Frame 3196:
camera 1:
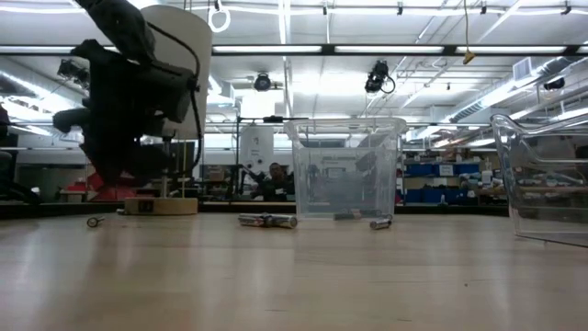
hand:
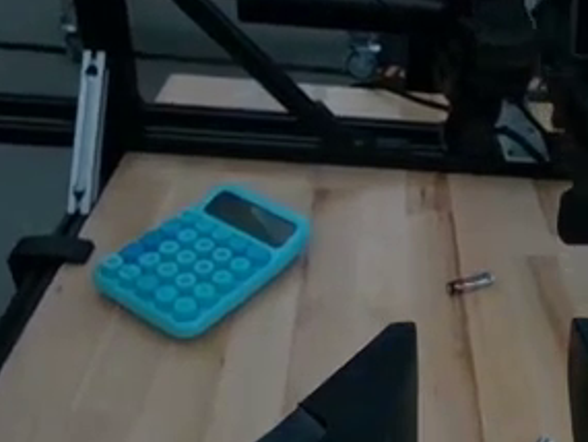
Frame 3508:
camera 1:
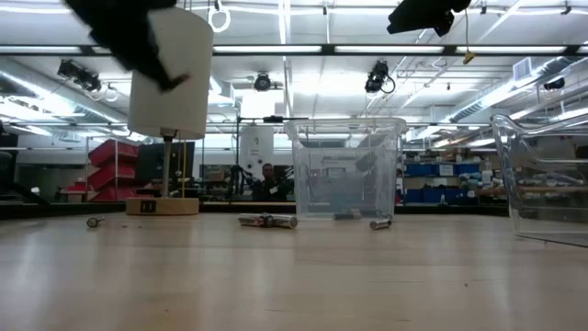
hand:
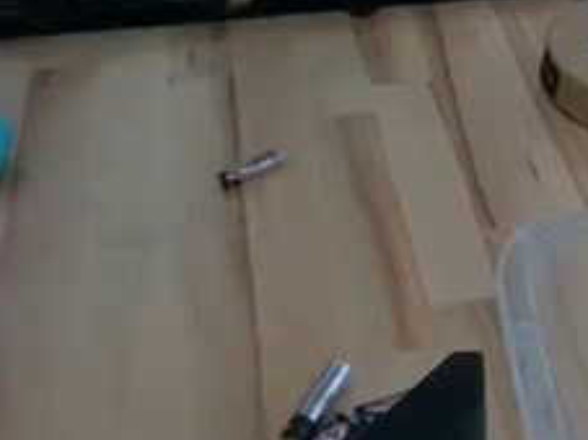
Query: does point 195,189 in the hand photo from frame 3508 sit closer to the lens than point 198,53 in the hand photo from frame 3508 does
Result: Yes.
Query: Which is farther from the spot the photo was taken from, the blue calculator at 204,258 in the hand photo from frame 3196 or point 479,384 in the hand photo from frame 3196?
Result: The blue calculator at 204,258 in the hand photo from frame 3196.
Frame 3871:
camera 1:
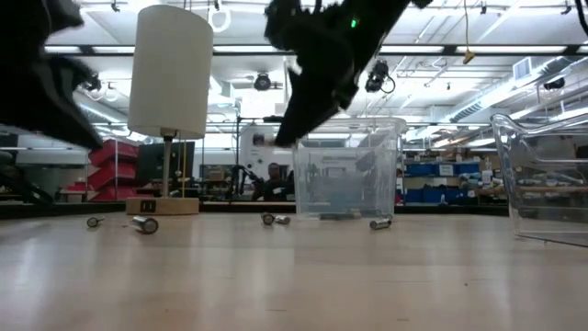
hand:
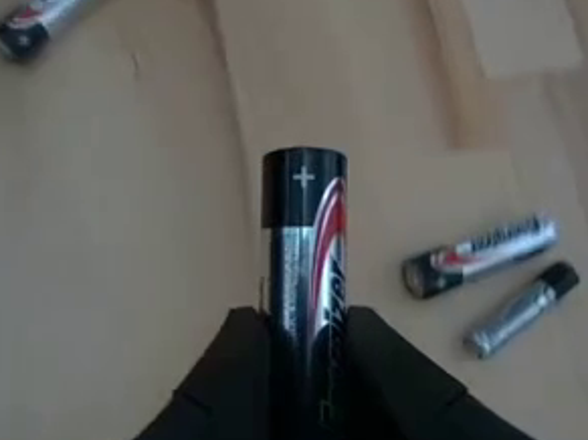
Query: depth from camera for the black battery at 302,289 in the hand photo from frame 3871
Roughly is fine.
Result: Around 9 centimetres.
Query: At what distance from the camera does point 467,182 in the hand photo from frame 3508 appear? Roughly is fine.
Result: Around 53 centimetres.
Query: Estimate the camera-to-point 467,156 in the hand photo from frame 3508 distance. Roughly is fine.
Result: Around 55 centimetres.
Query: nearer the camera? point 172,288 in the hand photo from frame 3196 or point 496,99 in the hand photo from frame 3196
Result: Point 172,288 in the hand photo from frame 3196.
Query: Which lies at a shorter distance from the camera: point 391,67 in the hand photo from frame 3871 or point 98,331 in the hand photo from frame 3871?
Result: Point 98,331 in the hand photo from frame 3871.
